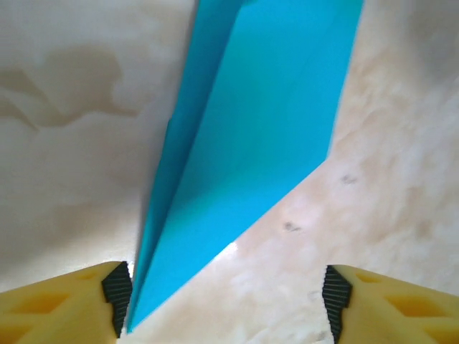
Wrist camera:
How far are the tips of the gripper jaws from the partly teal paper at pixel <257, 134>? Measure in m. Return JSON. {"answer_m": 0.073}
